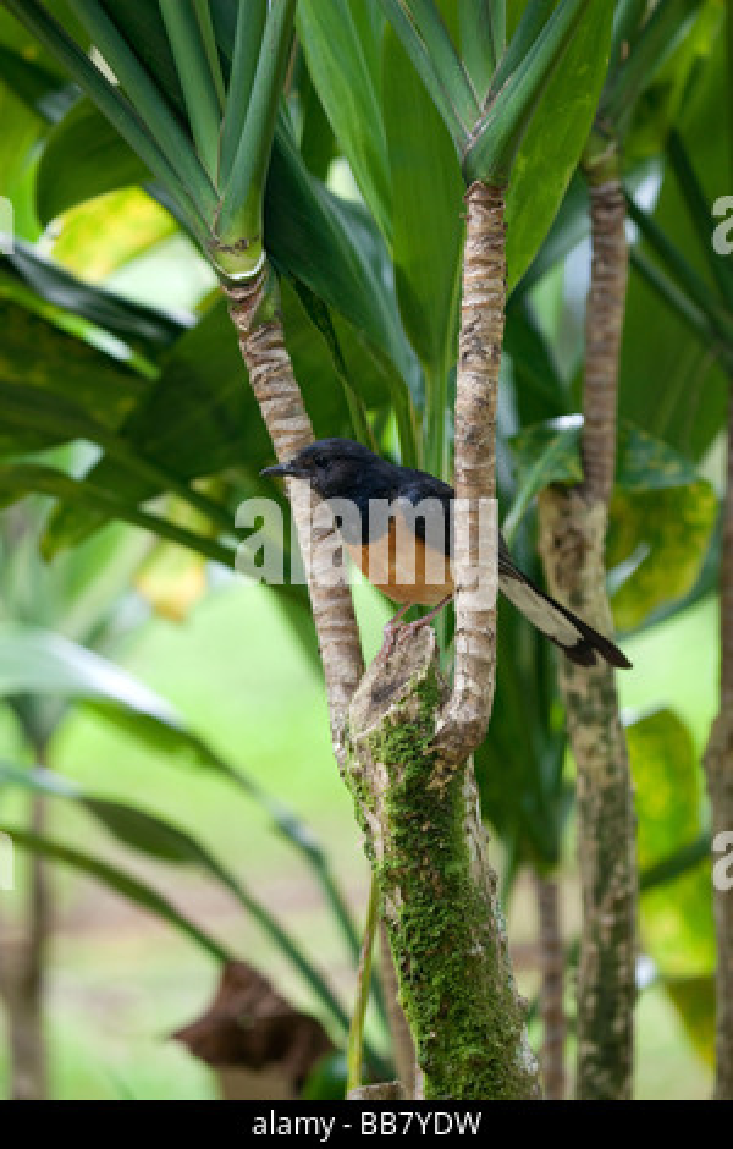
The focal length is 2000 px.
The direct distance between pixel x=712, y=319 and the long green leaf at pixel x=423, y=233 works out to 36.3 centimeters.
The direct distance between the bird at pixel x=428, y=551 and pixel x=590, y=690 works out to 24.4 centimeters.
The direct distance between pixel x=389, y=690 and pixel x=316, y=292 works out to 28.0 centimeters.
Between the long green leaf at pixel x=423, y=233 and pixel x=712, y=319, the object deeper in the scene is pixel x=712, y=319.
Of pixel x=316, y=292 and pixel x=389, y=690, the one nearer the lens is pixel x=389, y=690.
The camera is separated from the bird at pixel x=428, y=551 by 115.6 centimeters.
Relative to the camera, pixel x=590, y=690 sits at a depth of 135.0 centimeters.
